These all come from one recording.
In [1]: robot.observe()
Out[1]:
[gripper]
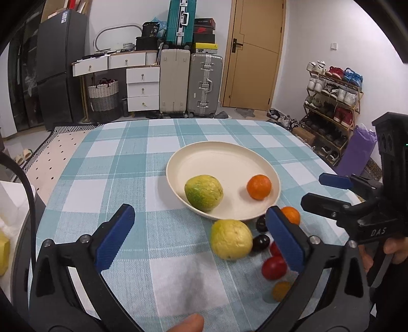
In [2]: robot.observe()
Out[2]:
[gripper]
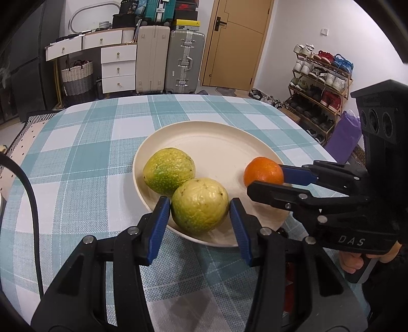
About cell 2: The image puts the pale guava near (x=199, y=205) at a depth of 11.6 cm.
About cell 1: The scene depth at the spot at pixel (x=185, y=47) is 172.9 cm.
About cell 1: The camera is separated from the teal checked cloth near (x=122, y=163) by 33.4 cm.
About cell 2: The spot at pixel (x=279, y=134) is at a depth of 40.2 cm.
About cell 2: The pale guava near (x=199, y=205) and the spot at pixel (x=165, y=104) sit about 34.9 cm from each other.
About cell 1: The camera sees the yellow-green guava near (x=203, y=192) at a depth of 22.6 cm.
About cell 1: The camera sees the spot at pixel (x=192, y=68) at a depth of 185.4 cm.
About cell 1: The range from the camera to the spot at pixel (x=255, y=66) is 236.8 cm.
